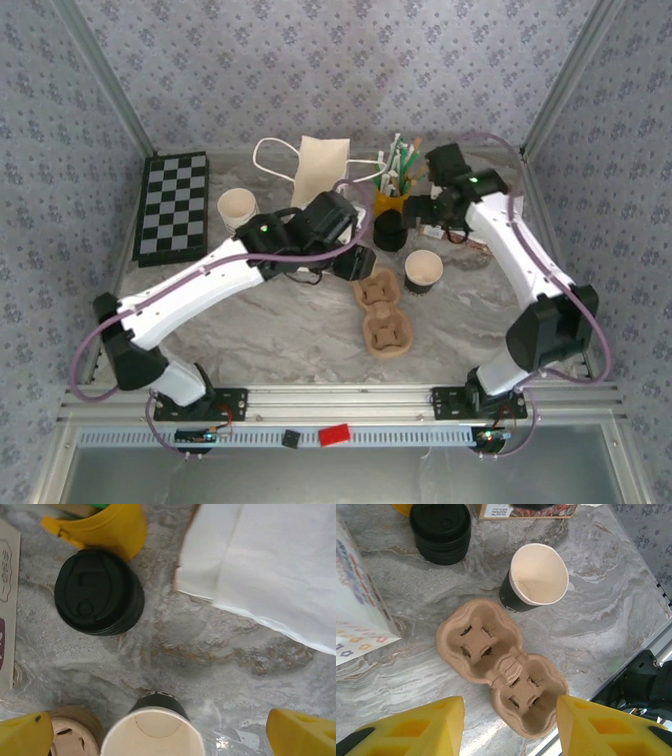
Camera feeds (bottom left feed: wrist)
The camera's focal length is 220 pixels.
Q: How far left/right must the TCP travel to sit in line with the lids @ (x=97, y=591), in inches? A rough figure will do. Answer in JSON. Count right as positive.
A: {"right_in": -2}
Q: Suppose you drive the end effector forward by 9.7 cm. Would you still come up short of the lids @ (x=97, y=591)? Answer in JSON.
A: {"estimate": true}
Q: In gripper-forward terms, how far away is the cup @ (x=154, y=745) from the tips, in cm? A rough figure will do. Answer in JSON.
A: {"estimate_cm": 12}
